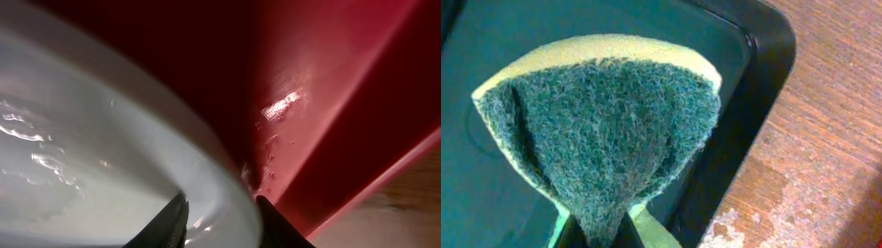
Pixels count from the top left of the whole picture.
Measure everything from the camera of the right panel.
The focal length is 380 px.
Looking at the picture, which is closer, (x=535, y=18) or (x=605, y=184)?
(x=605, y=184)

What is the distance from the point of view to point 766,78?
0.222m

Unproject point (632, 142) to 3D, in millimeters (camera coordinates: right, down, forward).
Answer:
(-6, 4, 82)

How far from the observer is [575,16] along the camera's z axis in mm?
223

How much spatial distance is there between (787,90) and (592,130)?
0.205m

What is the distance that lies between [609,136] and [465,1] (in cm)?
18.2

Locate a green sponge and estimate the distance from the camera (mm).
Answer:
(602, 128), 79 mm

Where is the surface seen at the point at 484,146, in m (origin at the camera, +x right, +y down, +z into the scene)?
(-0.109, 0.015, 0.223)

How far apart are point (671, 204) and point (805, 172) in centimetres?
9.2

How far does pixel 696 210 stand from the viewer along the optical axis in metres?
0.227

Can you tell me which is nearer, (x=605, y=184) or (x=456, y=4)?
(x=605, y=184)

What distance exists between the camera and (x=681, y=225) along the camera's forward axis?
0.771ft

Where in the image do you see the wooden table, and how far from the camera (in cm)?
(777, 223), 27.0 cm

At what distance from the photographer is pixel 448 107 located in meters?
0.215

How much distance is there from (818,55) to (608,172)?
21.8cm

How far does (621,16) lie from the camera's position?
228mm

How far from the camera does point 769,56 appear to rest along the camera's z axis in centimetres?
22.7

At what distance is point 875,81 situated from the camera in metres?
0.269

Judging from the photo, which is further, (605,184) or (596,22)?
(596,22)
